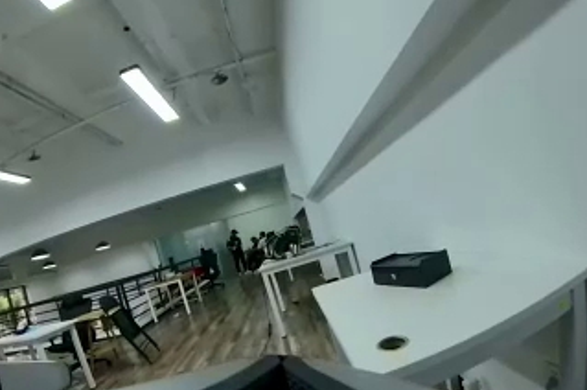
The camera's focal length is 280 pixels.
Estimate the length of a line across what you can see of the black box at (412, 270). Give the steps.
Real span ≈ 27.4 cm
Edge pixels: (372, 273), (450, 268)
Span in pixels = sqrt((450 - 372)^2 + (273 - 268)^2) = 78 px
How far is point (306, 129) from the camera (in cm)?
288.9
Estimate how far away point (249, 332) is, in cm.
340.0
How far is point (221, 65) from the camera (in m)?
3.267
